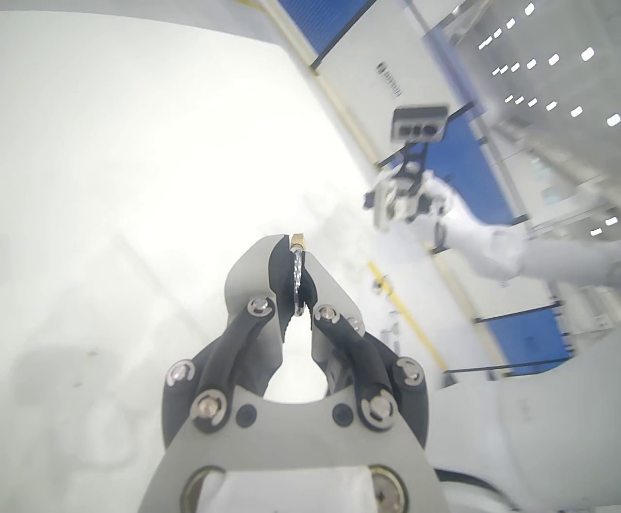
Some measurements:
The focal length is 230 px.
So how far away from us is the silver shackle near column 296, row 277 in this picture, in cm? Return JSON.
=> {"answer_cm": 11}
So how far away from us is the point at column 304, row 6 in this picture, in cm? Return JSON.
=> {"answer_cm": 224}
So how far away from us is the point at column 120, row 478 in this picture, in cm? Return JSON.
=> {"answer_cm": 16}
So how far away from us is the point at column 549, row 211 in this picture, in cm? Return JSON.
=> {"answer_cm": 325}
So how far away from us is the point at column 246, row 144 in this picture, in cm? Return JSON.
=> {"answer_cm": 39}
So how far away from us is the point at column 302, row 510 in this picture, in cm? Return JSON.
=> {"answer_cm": 4}
